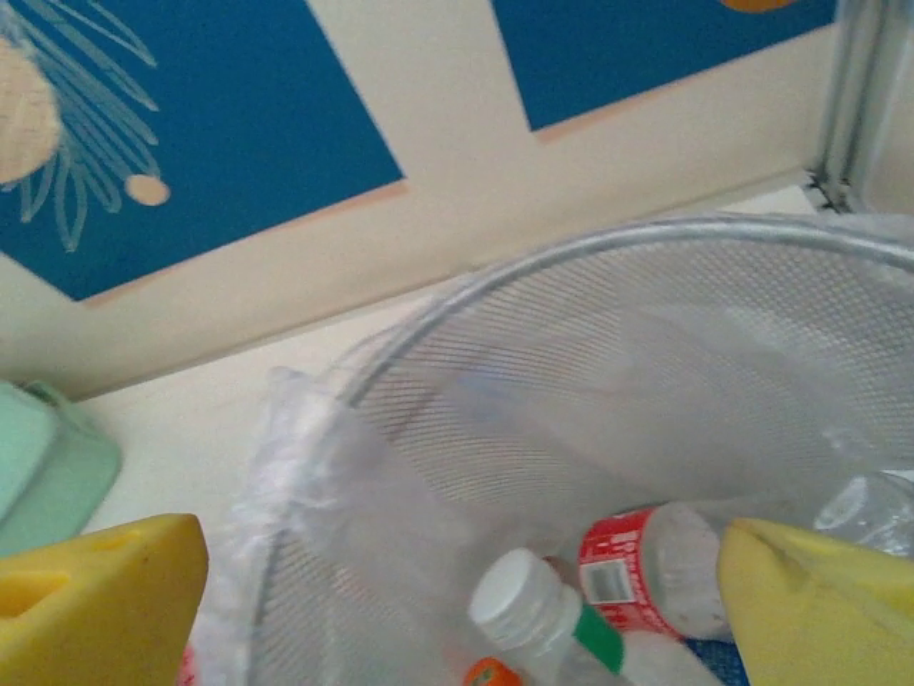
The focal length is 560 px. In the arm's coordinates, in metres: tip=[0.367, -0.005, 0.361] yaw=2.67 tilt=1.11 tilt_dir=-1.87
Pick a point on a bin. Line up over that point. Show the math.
Bin: at (600, 257)
Going straight down, the gripper lands at: (606, 659)
Gap right in the image ≈ 0.031 m
Gap up in the image ≈ 0.125 m
Image right, in the arm's axes = (cos(yaw), sin(yaw)) = (cos(2.67), sin(2.67)) = (-0.891, 0.454)
Image up, in the arm's axes = (-sin(yaw), cos(yaw)) = (-0.454, -0.891)
Move = gap right * image right + gap up * image up = 0.031 * (-0.891, 0.454) + 0.125 * (-0.454, -0.891) = (-0.084, -0.097) m
New position = tip + move = (0.367, -0.005) + (-0.084, -0.097) = (0.283, -0.102) m
Distance to move = sqrt((-0.084)^2 + (-0.097)^2) = 0.128 m
Lined up before moving (within 0.02 m)? 0.128 >= 0.02, so no
